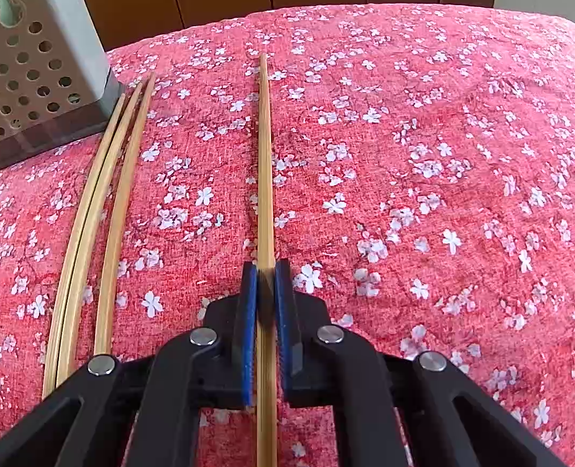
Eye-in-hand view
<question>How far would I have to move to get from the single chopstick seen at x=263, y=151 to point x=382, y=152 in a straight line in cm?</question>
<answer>6.2 centimetres</answer>
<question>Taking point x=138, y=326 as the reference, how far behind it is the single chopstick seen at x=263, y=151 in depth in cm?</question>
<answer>3.9 centimetres</answer>
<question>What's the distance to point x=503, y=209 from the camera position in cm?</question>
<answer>13.8 centimetres</answer>
